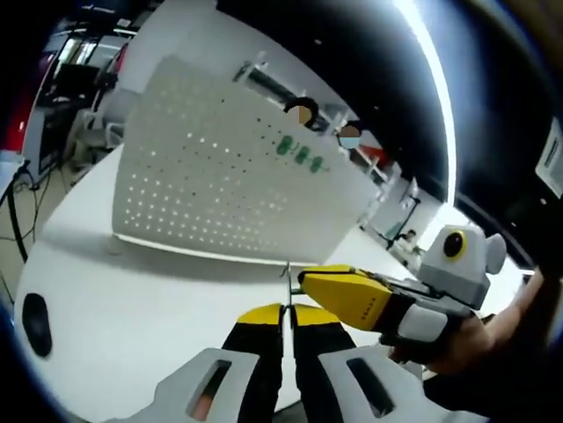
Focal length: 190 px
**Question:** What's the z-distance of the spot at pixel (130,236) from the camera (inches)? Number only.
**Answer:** 12.0

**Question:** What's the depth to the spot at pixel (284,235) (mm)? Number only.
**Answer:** 522

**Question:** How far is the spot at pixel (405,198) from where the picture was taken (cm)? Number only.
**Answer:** 195.6

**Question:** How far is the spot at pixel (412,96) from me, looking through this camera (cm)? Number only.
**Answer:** 188.8

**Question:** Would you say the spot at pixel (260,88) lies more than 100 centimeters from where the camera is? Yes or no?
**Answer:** Yes.

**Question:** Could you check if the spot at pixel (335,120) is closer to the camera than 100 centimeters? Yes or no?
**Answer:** No.

